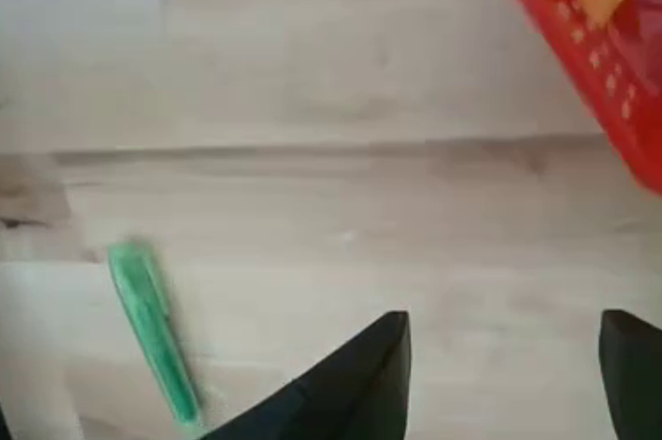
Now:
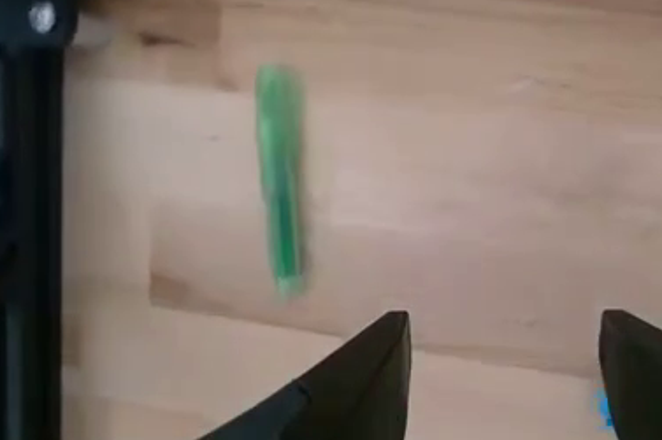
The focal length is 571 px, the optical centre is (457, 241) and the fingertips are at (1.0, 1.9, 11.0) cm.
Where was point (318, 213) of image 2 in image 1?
[204, 360]
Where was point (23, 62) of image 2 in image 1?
out of view
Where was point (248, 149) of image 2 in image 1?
[126, 313]
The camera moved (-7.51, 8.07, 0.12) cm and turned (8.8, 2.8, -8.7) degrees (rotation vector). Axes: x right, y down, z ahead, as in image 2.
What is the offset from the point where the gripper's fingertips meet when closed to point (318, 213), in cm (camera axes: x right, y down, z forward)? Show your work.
In image 1: (204, 360)
Lens distortion: small
Without the rotation = (204, 360) rotated by (-8.8, -2.8, 8.7) degrees = (136, 414)
Parallax in y = 414 − 213 = 201 px
Pixels from centre = 414 − 241 = 173 px
Depth = (focal length × move down − pixels from centre × move ahead) ÷ parallax = (571 × 8.07 − 173 × 0.12) ÷ 201 = (4607.97 − 20.76) ÷ 201 = 4587.21 ÷ 201 = 22.8 cm
Right of the camera = (x − centre x) × depth ÷ focal length = (318 − 457) × 22.8 ÷ 571 = -5.6 cm
Down from the camera = (y − centre y) × depth ÷ focal length = (213 − 241) × 22.8 ÷ 571 = -1.1 cm
From the fingertips = (right, down, depth) − fingertips = (-5.6, -1.1, 22.8) − (1.0, 1.9, 11.0) = (-6.6, -3.0, 11.8) cm
Between the fingers? no
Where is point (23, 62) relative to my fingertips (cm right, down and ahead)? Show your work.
In image 1: out of view, so can't triangulate
Depth ≈ 22.0 cm
Right of the camera ≈ -17.0 cm
Down from the camera ≈ -7.0 cm
From the fingertips = (right, down, depth) − fingertips = (-17.0, -7.0, 22.0) − (1.0, 1.9, 11.0) = (-18.0, -8.9, 11.0) cm
Between the fingers? no
